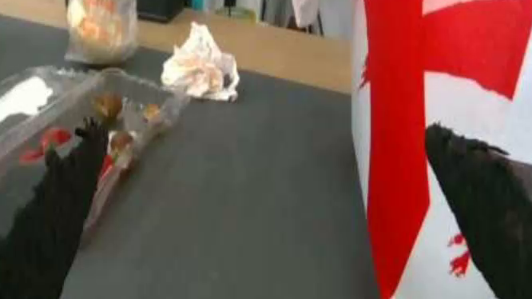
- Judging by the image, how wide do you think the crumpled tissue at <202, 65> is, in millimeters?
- 86 millimeters.
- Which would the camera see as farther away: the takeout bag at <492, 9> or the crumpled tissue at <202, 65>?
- The crumpled tissue.
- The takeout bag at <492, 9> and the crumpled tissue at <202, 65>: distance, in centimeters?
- 35.7 centimeters.
